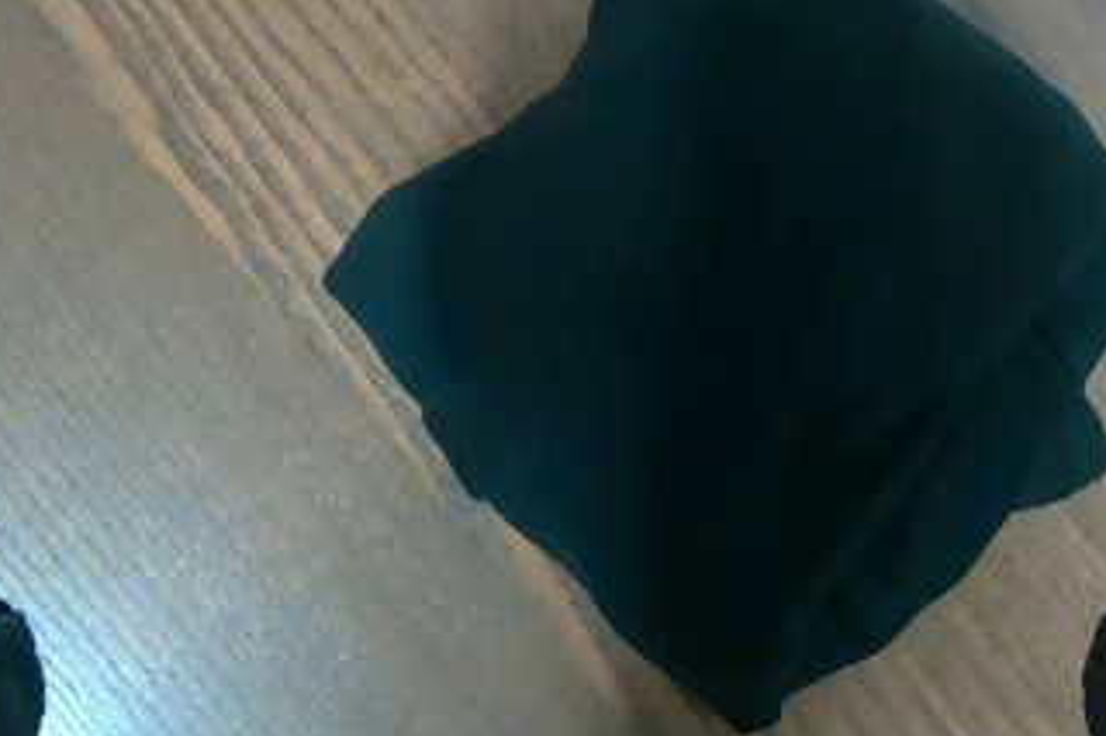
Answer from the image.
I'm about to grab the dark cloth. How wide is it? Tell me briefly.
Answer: Probably around 187 mm.
